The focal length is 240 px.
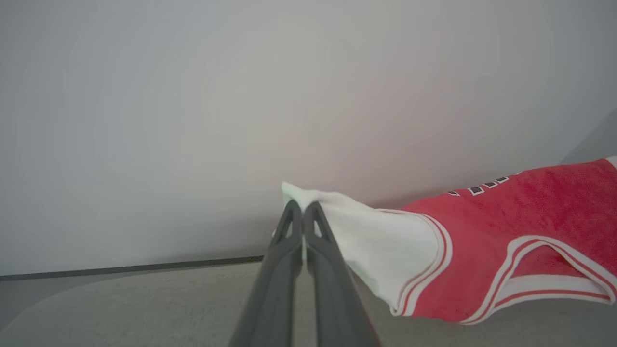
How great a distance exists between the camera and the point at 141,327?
214 mm

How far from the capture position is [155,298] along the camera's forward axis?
0.783 feet

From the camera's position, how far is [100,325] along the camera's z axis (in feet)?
0.707

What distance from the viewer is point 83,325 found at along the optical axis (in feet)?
0.706

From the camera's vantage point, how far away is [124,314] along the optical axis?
223 millimetres

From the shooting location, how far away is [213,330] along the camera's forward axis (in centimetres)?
21.4

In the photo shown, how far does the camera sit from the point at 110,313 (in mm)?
225

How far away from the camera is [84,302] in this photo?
0.767 feet

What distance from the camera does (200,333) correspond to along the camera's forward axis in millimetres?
211
